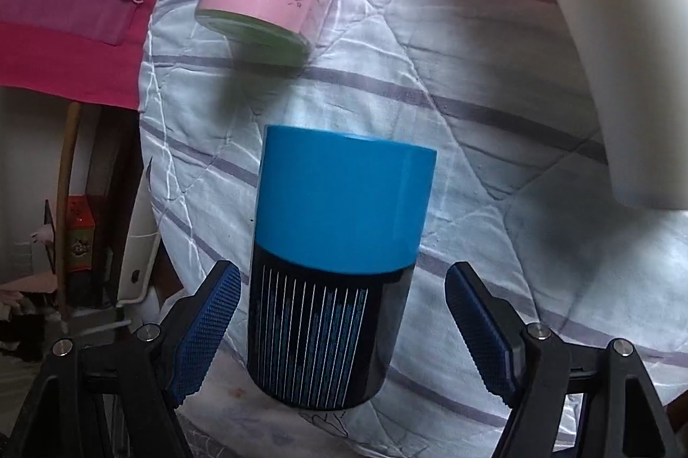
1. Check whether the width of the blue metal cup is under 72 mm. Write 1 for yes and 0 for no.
1
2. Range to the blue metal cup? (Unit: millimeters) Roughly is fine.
94 mm
